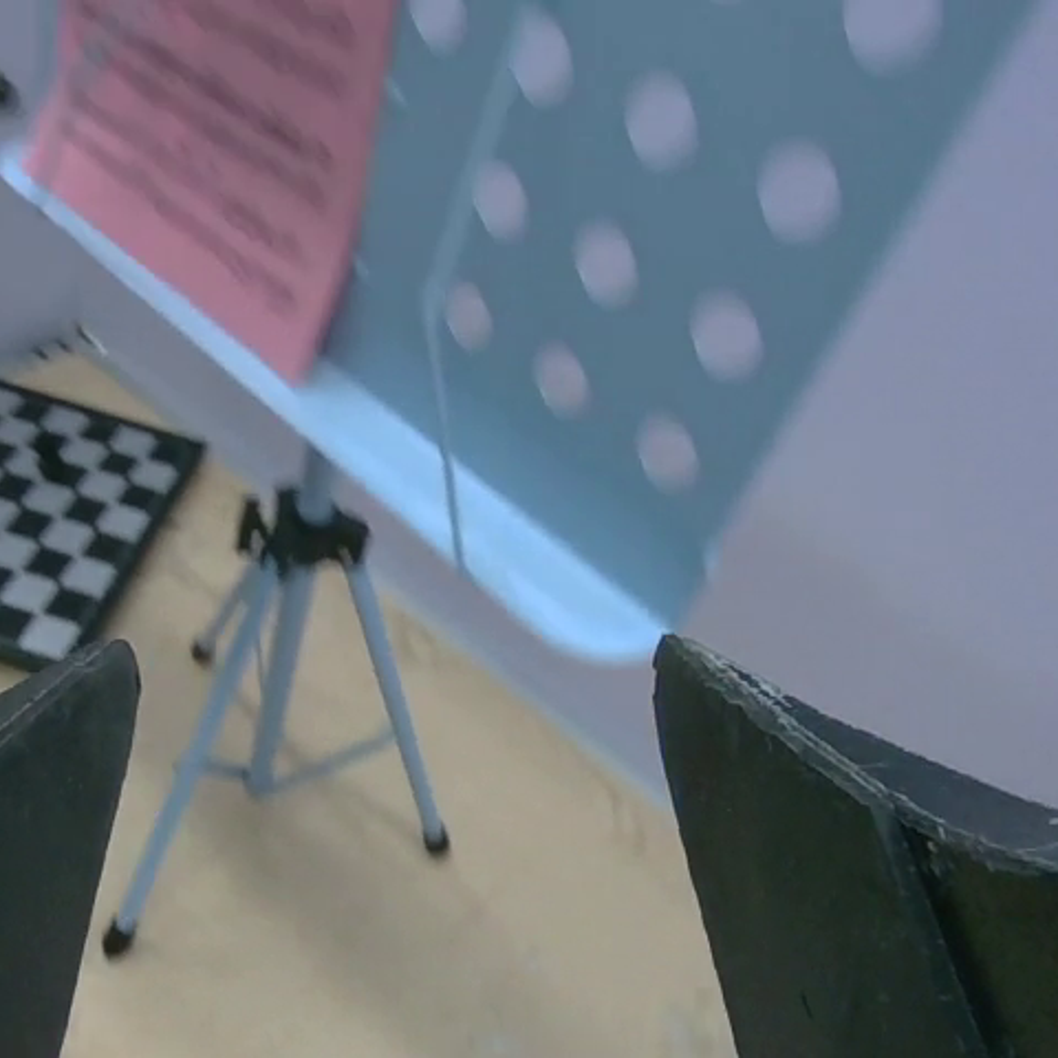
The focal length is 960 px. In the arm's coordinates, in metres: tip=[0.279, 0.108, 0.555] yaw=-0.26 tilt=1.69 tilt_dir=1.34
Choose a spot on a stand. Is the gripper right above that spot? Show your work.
Stand: at (684, 287)
Going straight down, the gripper lands: below the image
Error right in the image ~ 0.080 m
Error up in the image ~ 0.157 m
Image right, in the arm's axes = (cos(yaw), sin(yaw)) = (cos(-0.26), sin(-0.26)) = (0.966, -0.257)
Image up, in the arm's axes = (-sin(yaw), cos(yaw)) = (0.257, 0.966)
Move = error right * image right + error up * image up = 0.080 * (0.966, -0.257) + 0.157 * (0.257, 0.966) = (0.118, 0.131) m
New position = tip + move = (0.279, 0.108) + (0.118, 0.131) = (0.397, 0.239) m
Distance to move = sqrt(0.118**2 + 0.131**2) = 0.176 m
Lined up (within 0.02 m)? 0.176 >= 0.02, so no
